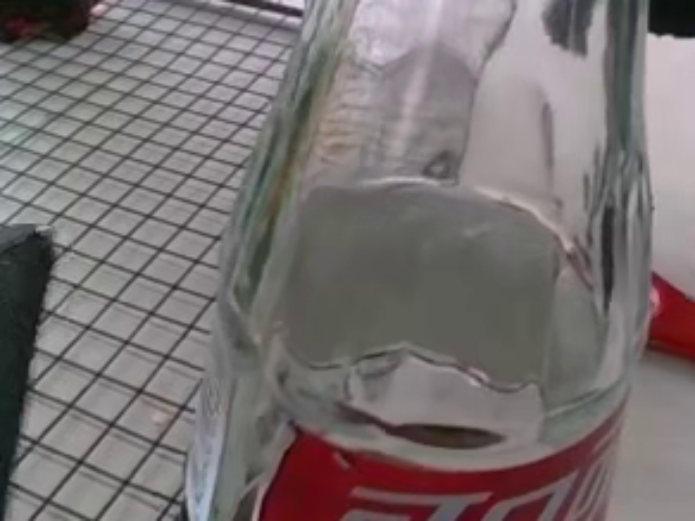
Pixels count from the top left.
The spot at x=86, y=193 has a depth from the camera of 30.2 centimeters.
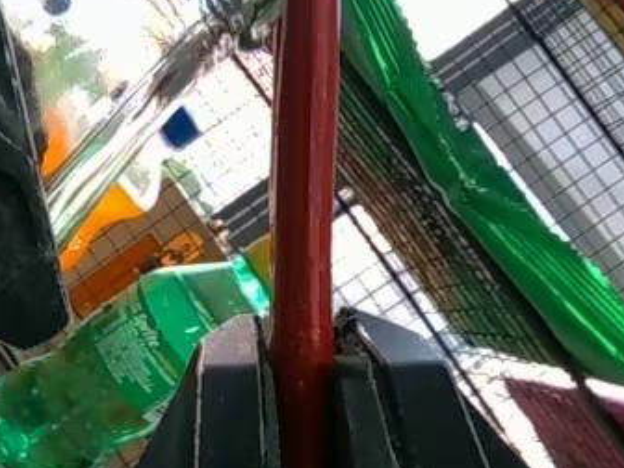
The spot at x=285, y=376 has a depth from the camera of 7.8 centimeters.
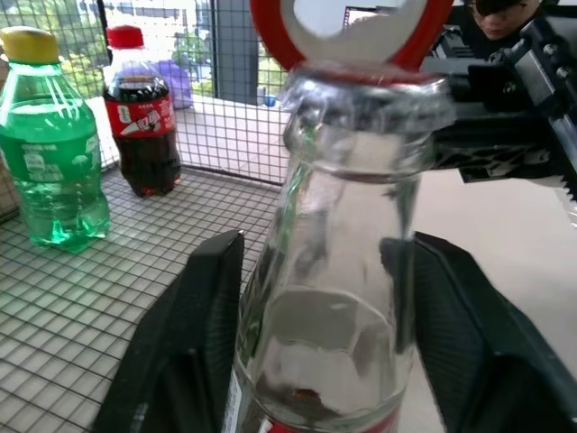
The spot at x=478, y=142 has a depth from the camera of 11.7 centimeters.
